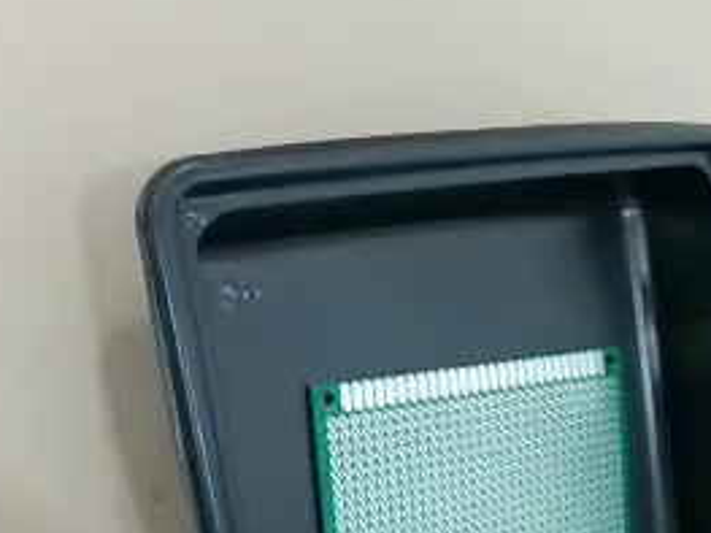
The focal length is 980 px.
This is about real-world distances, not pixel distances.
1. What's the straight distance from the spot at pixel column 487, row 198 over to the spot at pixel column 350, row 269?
Approximately 1.2 inches.
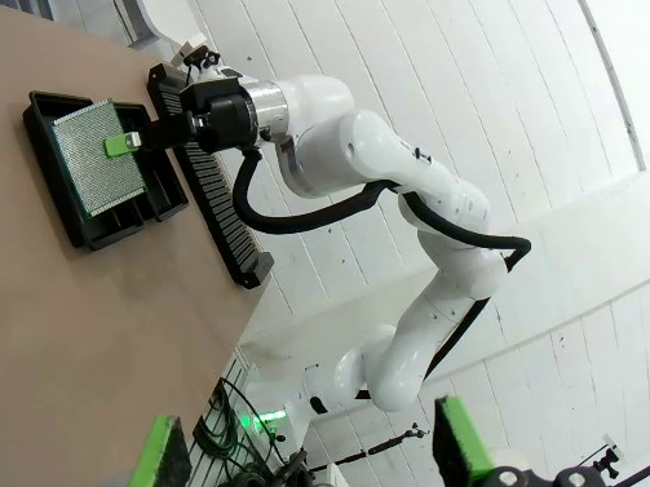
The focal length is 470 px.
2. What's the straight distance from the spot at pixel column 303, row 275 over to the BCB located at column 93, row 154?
Approximately 67.4 inches.
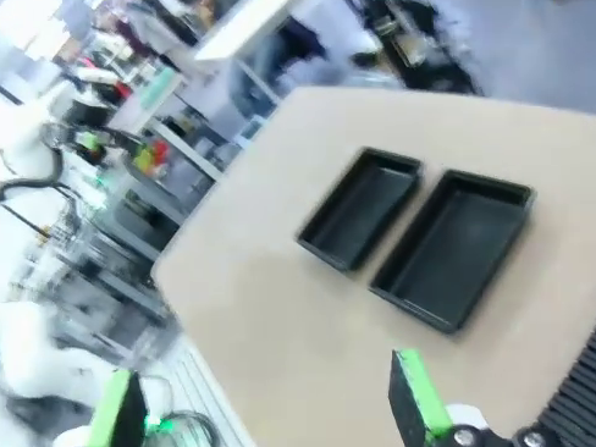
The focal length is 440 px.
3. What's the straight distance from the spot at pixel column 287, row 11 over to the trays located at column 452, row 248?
Approximately 65.9 inches.
